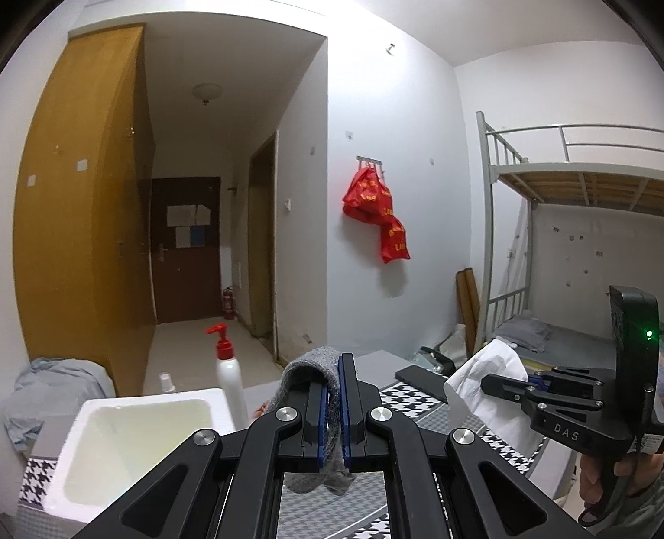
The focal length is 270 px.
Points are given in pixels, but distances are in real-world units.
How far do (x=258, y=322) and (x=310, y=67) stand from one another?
254.5 centimetres

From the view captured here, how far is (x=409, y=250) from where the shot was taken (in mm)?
1837

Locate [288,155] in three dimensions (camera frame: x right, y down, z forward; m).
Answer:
(-0.330, -0.878, 1.891)

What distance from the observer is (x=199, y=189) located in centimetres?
334.8

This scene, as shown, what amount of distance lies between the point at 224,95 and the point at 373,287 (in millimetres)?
2316

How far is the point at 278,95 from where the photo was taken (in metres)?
2.068

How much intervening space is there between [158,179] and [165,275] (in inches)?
54.42

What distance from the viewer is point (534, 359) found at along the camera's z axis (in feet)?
3.533

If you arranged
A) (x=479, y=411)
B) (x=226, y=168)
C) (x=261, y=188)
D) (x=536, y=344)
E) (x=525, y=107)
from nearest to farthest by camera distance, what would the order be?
(x=479, y=411) → (x=536, y=344) → (x=525, y=107) → (x=261, y=188) → (x=226, y=168)

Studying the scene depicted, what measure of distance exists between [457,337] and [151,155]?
4.043 m

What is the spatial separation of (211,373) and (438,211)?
7.603ft

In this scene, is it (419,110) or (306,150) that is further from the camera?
(419,110)

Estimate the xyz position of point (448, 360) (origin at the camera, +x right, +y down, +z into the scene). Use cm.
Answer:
(79.8, 61.0, 162.0)

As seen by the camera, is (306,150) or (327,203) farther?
(306,150)

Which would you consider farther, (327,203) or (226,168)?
(226,168)

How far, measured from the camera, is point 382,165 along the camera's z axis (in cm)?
164.3

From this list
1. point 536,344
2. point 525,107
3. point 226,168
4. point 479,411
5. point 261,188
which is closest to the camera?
point 479,411

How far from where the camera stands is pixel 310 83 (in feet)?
5.114

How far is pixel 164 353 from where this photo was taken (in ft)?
7.416

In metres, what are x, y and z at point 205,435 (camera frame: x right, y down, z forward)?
(-0.036, 0.046, 0.058)

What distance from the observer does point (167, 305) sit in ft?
10.581

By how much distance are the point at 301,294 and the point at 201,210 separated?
2.525m

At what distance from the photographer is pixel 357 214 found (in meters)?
1.498
